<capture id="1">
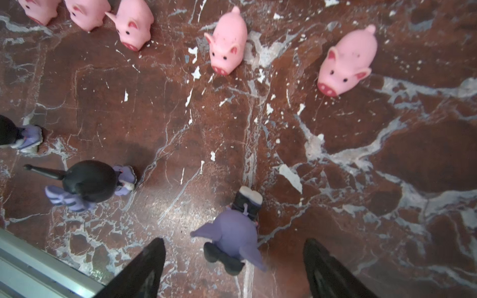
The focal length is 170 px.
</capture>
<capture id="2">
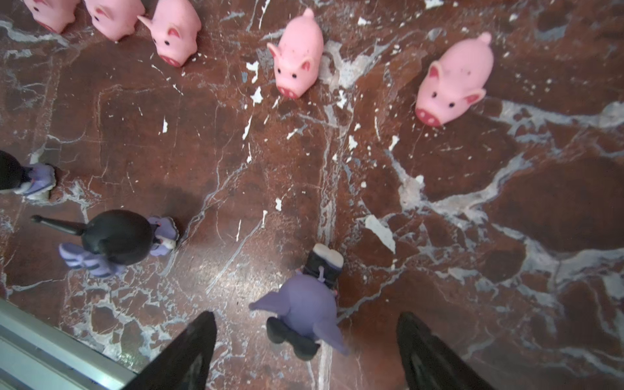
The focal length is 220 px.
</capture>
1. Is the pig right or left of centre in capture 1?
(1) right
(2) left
(1)
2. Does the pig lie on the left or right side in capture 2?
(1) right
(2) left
(1)
